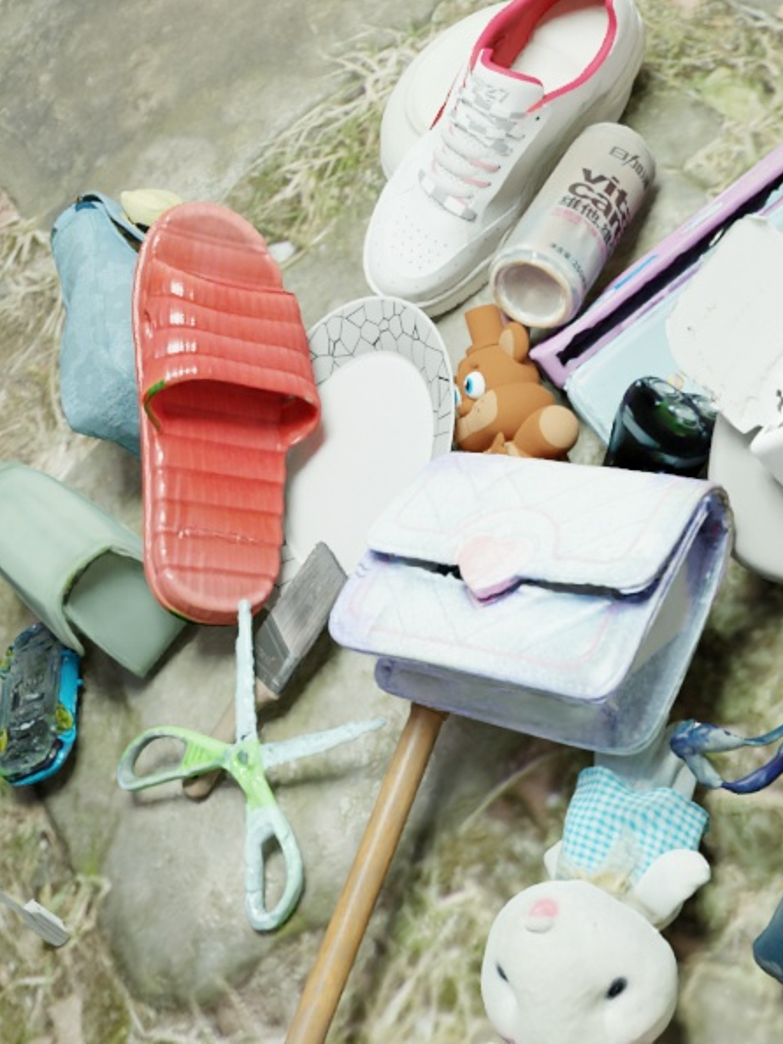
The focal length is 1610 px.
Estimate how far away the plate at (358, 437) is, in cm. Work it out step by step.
Edges: (380, 296), (348, 570)
True size across the view ≈ 15.5 cm
Size in pixels = √((380 - 348)² + (570 - 296)²) = 276 px
Distance from the camera = focal length · true size / size in pixels = 1610 · 15.5 / 276 = 90.4 cm
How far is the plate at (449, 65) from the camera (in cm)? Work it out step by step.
Edges: (379, 136), (607, 15)
True size across the view ≈ 16.9 cm
Size in pixels = √((607 - 379)² + (136 - 15)²) = 258 px
Distance from the camera = focal length · true size / size in pixels = 1610 · 16.9 / 258 = 105.5 cm
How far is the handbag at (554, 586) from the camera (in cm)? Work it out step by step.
Edges: (368, 537), (705, 626)
True size across the view ≈ 15.8 cm
Size in pixels = √((705 - 368)² + (626 - 537)²) = 349 px
Distance from the camera = focal length · true size / size in pixels = 1610 · 15.8 / 349 = 72.9 cm
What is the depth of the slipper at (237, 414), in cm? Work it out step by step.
Edges: (210, 202), (229, 625)
True size across the view ≈ 23.6 cm
Size in pixels = √((229 - 210)² + (625 - 202)²) = 423 px
Distance from the camera = focal length · true size / size in pixels = 1610 · 23.6 / 423 = 89.8 cm
